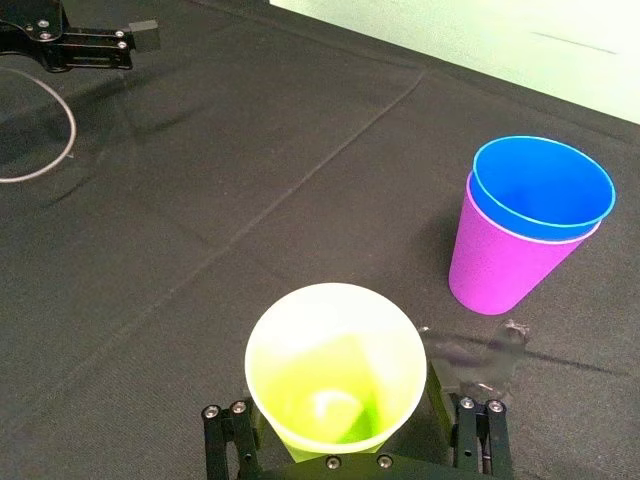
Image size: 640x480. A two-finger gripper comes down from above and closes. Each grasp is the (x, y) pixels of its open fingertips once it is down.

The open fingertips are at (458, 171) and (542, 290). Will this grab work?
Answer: Yes

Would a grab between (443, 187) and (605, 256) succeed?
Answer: Yes

